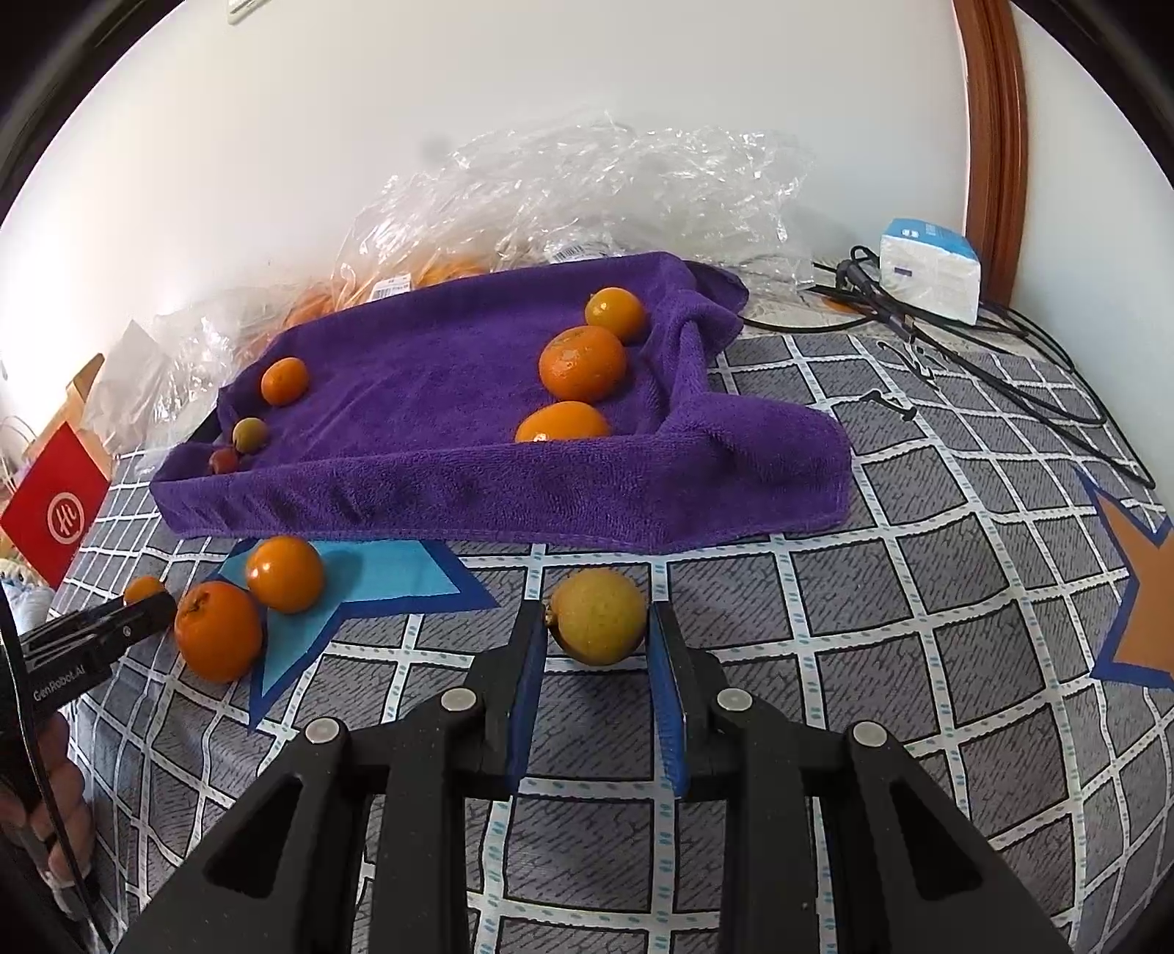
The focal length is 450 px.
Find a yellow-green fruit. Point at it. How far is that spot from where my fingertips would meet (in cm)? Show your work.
Where the fingertips would meet: pixel (599, 623), depth ≈ 12.9 cm
Yellow-green fruit: pixel (596, 607), depth ≈ 10.9 cm
Ahead = object depth - fingertip depth = 10.9 - 12.9 = -2.0 cm
Right of the fingertips ≈ -0.1 cm
Down from the fingertips ≈ -1.0 cm
Straight-line distance = sqrt(ahead^2 + right^2 + down^2) = sqrt((-2.0)^2 + (-0.1)^2 + (-1.0)^2) = 2.2 cm
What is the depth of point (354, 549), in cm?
17.4
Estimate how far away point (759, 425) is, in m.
0.139
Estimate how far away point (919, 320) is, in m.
0.254
